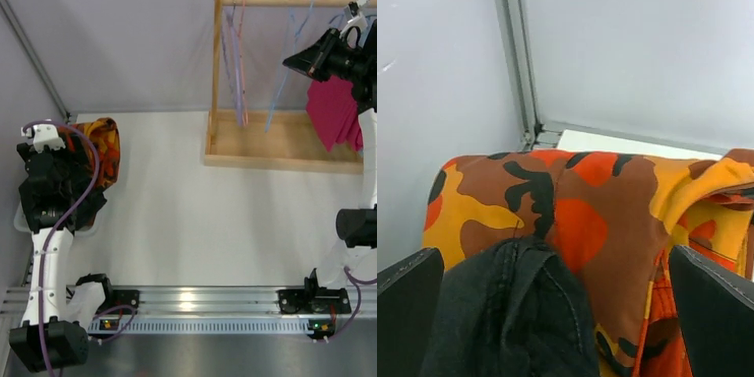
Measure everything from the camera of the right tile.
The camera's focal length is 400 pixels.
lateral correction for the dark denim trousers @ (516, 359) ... left
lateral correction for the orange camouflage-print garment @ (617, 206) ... right
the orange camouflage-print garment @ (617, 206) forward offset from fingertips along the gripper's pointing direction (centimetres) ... 8.9
